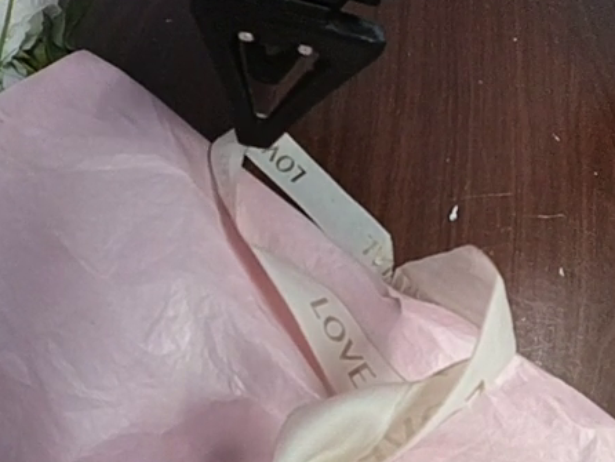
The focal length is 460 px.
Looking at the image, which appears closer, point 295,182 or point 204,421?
point 204,421

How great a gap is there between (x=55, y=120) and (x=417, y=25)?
0.779 feet

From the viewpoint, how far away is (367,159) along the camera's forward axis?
244 millimetres

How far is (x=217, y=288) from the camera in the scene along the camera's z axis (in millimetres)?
162

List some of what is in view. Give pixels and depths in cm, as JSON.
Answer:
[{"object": "cream ribbon", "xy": [352, 350], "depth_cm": 15.6}]

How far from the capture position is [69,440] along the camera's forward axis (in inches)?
4.78

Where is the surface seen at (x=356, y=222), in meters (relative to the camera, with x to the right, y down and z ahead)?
(0.024, -0.004, 0.223)

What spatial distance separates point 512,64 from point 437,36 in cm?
5.4

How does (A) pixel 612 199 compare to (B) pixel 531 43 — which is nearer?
(A) pixel 612 199

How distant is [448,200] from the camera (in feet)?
0.766

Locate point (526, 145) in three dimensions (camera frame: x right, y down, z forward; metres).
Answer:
(0.129, -0.052, 0.251)

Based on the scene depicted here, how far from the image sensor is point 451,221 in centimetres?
22.8

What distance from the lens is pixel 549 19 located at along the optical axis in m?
0.310

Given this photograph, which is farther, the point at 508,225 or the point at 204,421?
the point at 508,225

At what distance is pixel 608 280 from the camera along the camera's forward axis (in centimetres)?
21.5

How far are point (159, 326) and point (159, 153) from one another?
0.080 metres

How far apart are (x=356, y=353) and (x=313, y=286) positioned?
0.029 metres

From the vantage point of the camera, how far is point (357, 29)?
0.146m
